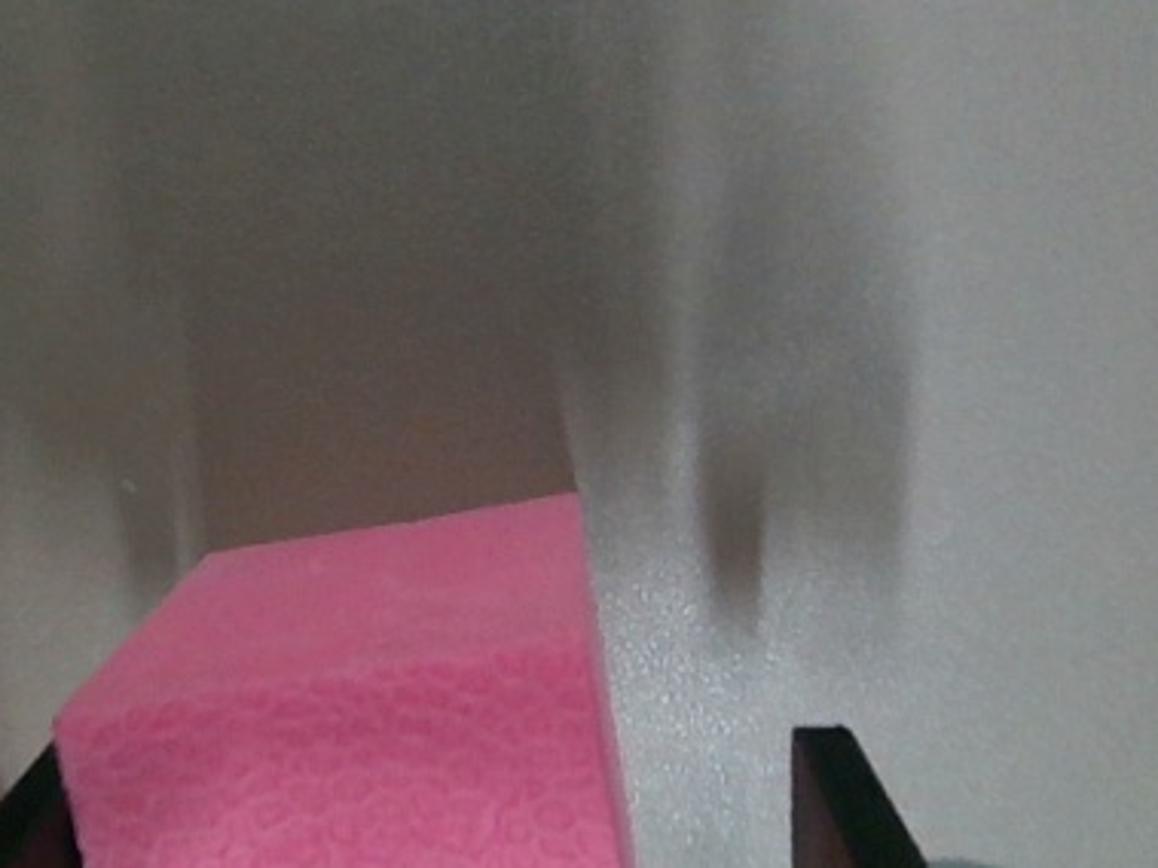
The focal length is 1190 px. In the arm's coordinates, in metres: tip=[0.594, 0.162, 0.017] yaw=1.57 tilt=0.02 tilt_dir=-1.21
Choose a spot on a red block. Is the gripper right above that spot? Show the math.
Red block: pixel (365, 799)
Where the gripper would land: (457, 747)
Offset right in the image ≈ -0.007 m
Offset up in the image ≈ 0.013 m, after correcting for the viewing angle (in raw pixels, the point is below the landing spot)
Image right, in the arm's axes = (cos(yaw), sin(yaw)) = (cos(1.57), sin(1.57)) = (0.001, 1.000)
Image up, in the arm's axes = (-sin(yaw), cos(yaw)) = (-1.000, 0.001)
Move = offset right × image right + offset up × image up = -0.007 × (0.001, 1.000) + 0.013 × (-1.000, 0.001) = (-0.013, -0.007) m
Goal = tip + move = (0.594, 0.162) + (-0.013, -0.007) = (0.581, 0.155) m
Length of the move = √((-0.013)² + (-0.007)²) = 0.015 m
Lined up (within 0.02 m)? 0.015 < 0.02, so yes
